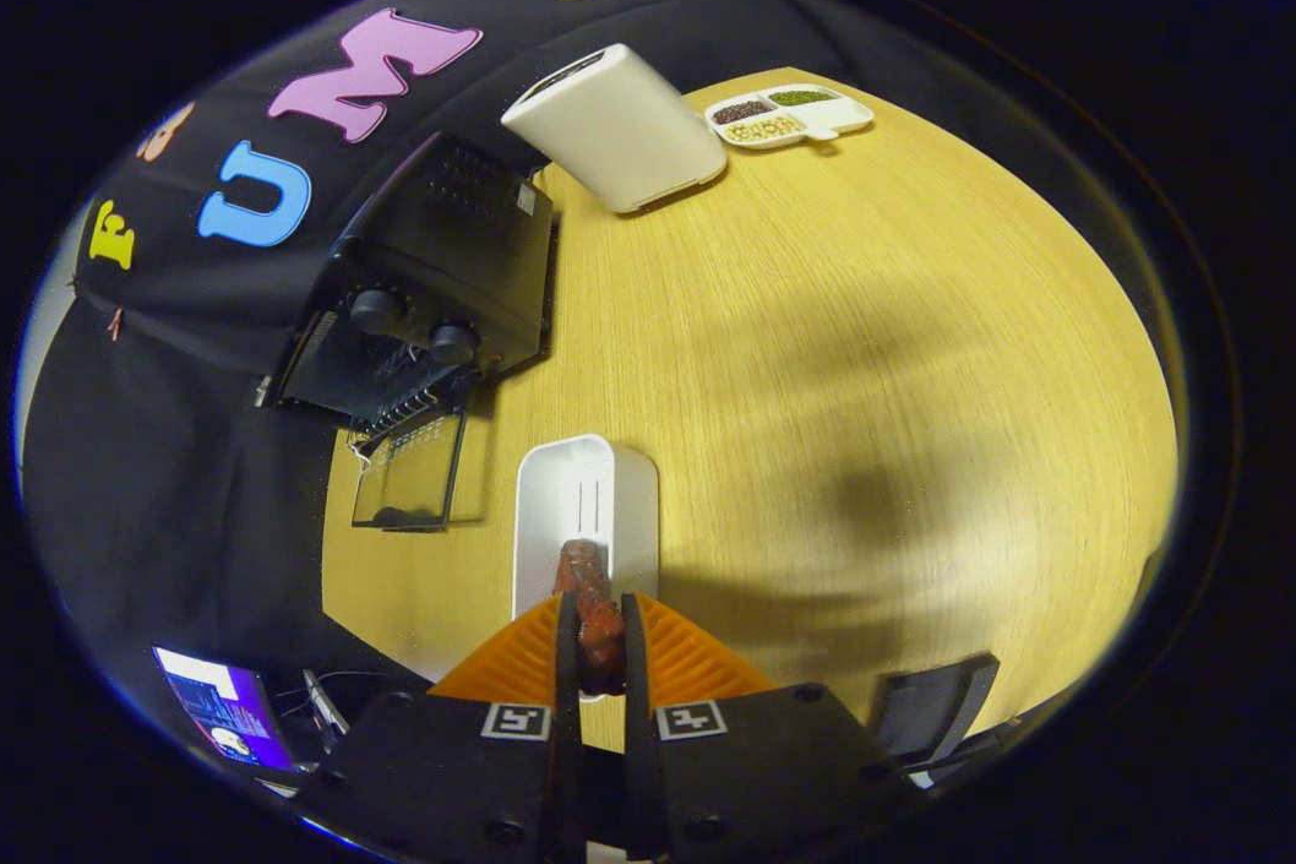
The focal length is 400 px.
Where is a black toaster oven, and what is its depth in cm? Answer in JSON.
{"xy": [448, 276], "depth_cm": 24.9}
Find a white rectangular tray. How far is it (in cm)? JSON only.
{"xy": [622, 496], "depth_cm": 19.6}
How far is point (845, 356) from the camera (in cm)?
17.6
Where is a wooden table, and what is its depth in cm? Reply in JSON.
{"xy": [877, 349], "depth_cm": 16.4}
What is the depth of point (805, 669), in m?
0.148
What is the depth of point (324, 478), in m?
1.007
